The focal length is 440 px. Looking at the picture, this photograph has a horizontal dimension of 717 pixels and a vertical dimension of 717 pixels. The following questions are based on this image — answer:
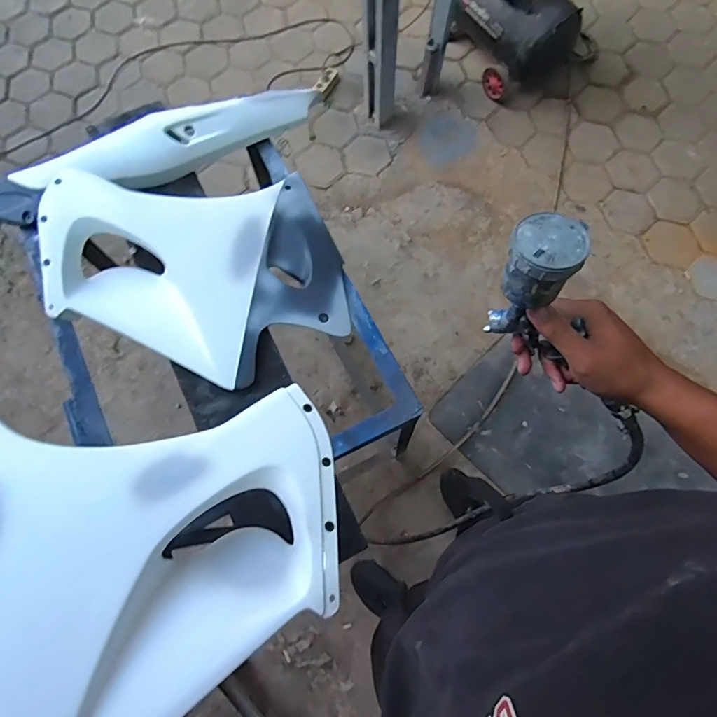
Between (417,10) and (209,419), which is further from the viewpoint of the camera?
(417,10)

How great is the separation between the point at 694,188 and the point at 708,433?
1795mm

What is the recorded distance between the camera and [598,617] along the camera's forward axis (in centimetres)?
24.2

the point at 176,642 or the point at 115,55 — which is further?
the point at 115,55

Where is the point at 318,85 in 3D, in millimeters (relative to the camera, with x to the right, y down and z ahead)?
(-169, -1144, 1862)

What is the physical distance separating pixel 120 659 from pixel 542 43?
212.9cm

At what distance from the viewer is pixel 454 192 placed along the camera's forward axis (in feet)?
6.059

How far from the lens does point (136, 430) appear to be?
1.589 metres

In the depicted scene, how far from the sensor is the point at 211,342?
81.6 cm

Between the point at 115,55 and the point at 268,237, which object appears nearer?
the point at 268,237

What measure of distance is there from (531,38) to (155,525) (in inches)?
78.68

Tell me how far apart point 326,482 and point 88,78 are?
2253 mm

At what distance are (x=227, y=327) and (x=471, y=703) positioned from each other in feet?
2.257

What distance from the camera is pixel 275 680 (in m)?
1.337

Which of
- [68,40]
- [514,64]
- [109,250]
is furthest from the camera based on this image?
[68,40]

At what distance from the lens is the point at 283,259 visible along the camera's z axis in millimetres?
889

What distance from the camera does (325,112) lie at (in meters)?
1.894

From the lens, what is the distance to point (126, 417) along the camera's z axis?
1.580 m

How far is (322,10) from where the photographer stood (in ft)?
6.757

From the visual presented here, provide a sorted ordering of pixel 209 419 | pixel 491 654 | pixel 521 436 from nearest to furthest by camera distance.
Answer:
pixel 491 654 → pixel 209 419 → pixel 521 436

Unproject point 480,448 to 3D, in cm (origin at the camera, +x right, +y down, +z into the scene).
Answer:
(42.1, 31.0, 153.1)

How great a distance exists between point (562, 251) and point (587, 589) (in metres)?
0.244

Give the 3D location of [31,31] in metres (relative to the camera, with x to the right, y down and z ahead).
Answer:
(-1.462, -1.459, 1.983)
